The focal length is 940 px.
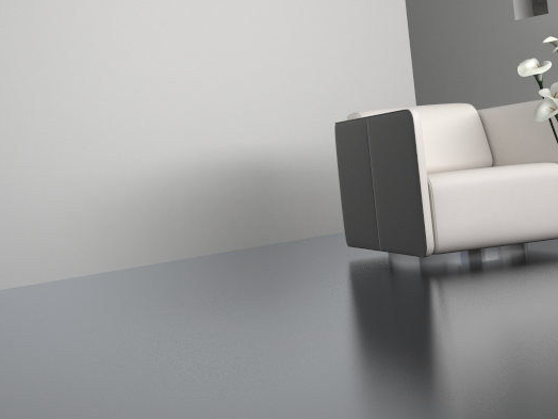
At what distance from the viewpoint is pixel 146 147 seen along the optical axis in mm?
5191

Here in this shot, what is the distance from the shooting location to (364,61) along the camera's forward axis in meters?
6.43

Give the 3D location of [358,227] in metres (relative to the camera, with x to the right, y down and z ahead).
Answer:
(0.37, 0.08, 4.50)

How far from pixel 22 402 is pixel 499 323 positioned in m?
1.26

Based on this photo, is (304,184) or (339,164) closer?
(339,164)

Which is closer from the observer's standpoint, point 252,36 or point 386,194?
point 386,194

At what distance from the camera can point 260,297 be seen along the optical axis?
3.51 metres

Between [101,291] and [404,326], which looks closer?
[404,326]

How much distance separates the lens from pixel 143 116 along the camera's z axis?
5.18 m

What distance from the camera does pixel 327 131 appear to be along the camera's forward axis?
6162mm

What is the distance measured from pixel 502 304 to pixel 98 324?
52.2 inches

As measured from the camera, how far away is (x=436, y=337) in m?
2.50

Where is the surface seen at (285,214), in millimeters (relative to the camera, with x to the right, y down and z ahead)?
(42, 29, 5891)

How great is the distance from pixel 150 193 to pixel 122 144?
32 cm

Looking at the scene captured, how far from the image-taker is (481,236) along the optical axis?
3.94m

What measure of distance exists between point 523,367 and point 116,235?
129 inches

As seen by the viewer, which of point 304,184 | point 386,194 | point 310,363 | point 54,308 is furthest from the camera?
point 304,184

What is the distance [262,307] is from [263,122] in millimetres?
2657

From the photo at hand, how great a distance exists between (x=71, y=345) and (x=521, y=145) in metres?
2.41

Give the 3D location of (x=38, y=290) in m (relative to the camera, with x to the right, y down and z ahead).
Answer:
(-1.12, 0.37, 4.43)

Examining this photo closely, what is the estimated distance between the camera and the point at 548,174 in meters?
4.04

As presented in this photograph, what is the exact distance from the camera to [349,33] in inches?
250

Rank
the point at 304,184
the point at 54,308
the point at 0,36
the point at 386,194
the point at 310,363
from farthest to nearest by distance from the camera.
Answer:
1. the point at 304,184
2. the point at 0,36
3. the point at 386,194
4. the point at 54,308
5. the point at 310,363
